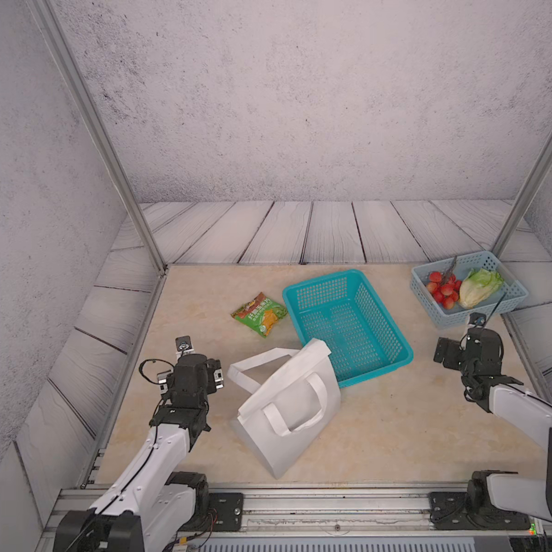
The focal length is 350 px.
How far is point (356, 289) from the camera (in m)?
1.087
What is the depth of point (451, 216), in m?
1.126
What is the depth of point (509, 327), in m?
1.095
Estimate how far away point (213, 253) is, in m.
1.243
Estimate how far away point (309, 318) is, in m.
1.088
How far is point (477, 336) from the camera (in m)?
0.701
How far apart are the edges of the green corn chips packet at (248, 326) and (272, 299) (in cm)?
11.0
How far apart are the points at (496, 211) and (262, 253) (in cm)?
78.4
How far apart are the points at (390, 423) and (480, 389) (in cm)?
28.4
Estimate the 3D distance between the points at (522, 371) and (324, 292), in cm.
60.2
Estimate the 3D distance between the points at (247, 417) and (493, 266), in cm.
93.8
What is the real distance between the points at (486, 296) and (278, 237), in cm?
69.2
